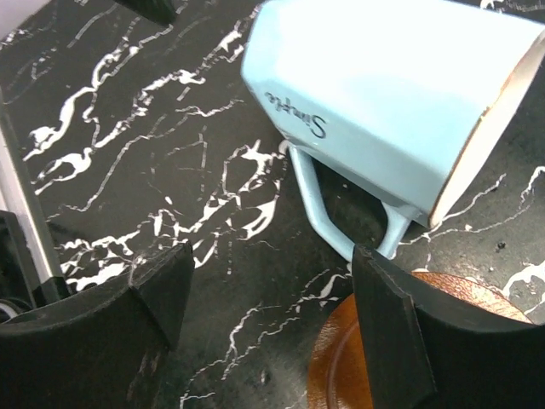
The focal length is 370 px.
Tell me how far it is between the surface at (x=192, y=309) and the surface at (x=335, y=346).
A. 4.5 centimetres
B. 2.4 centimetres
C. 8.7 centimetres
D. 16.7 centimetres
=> C.
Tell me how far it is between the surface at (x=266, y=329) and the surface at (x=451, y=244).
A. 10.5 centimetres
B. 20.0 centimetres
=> A.
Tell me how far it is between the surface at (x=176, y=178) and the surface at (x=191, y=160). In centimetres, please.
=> 1.5 centimetres
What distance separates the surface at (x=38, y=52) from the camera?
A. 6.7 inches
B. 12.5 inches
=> B.
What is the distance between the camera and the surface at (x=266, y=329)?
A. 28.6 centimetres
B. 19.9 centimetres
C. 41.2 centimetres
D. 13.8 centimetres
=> B.
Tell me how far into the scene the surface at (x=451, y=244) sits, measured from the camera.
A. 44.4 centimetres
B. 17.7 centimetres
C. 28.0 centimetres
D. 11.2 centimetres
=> B.
